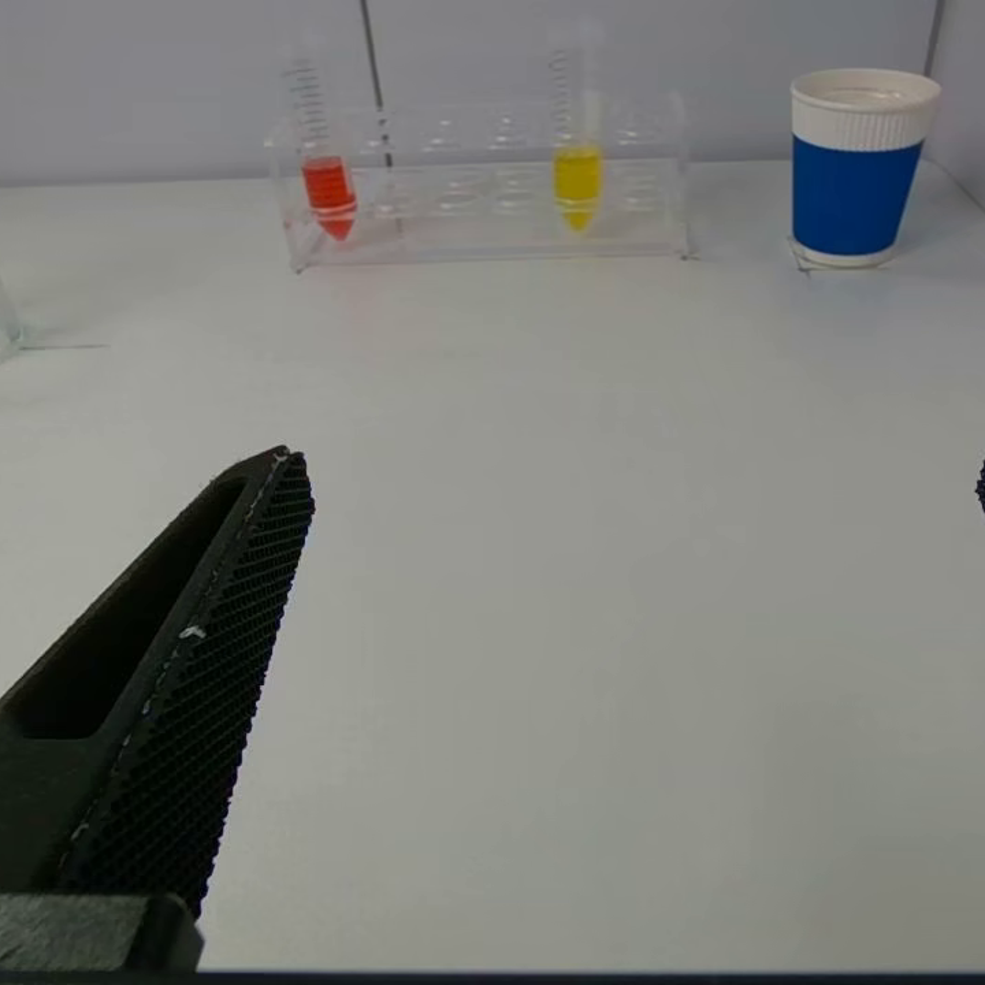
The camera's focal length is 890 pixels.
Width-wise, the blue paper cup @ (859, 107) comes in at 6cm.
The estimate for the length of the blue paper cup @ (859, 107) is 11cm.
The depth of the blue paper cup @ (859, 107) is 44cm.
